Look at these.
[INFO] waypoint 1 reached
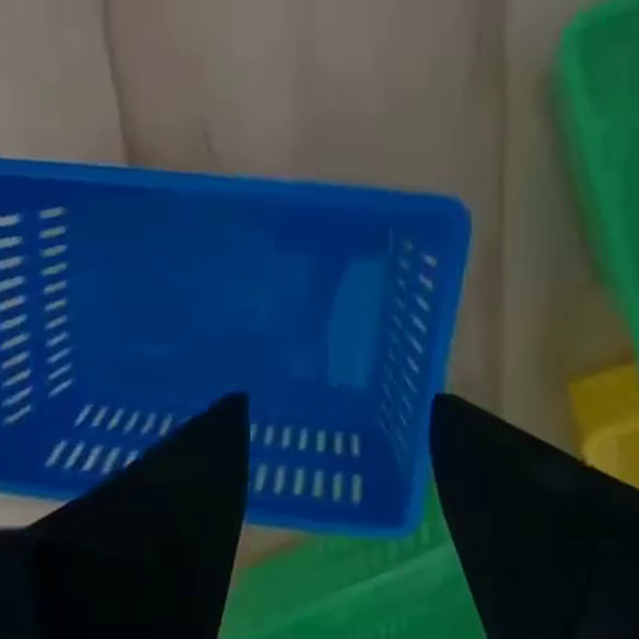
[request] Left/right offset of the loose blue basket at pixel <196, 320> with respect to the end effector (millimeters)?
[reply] left 50
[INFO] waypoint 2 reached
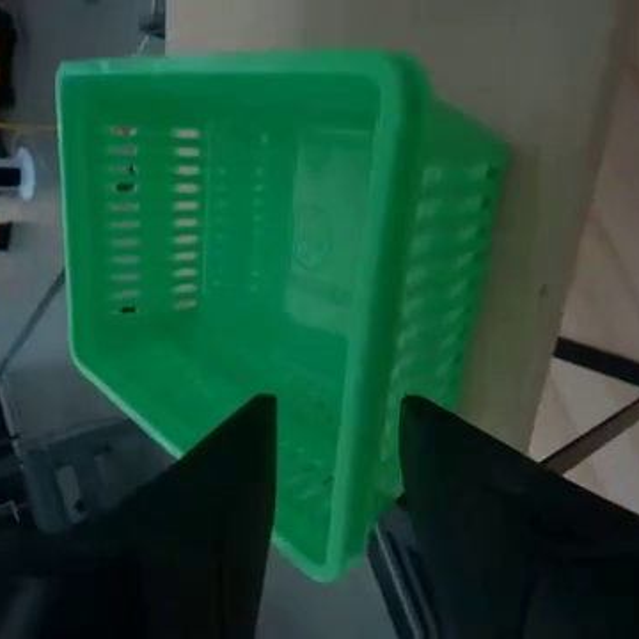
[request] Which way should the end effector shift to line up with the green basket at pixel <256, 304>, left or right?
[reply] left
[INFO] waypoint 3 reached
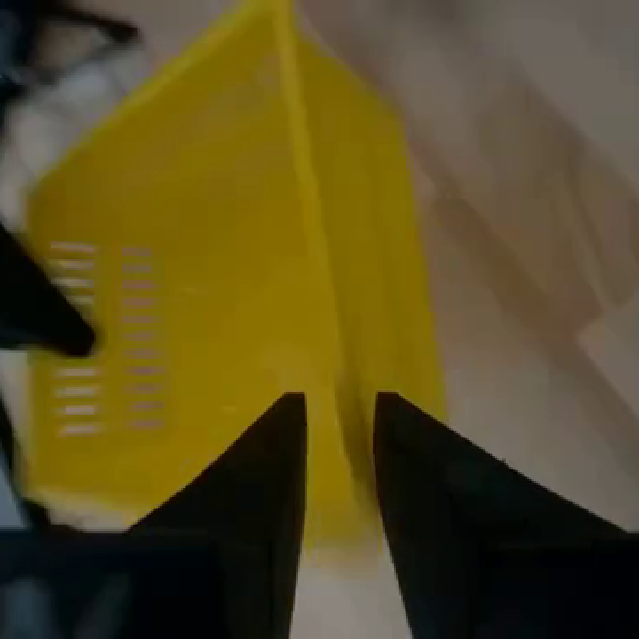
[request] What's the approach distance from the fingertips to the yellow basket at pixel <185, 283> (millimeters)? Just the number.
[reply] 127
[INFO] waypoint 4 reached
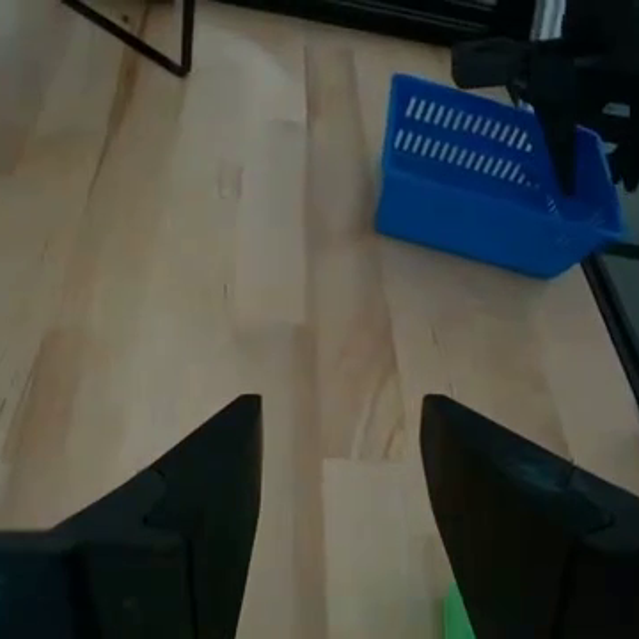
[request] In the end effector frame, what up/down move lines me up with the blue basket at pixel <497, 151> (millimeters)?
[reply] up 31
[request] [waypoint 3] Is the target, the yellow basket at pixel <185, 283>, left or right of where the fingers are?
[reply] left
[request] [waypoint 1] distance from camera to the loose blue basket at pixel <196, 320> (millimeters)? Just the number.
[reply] 226
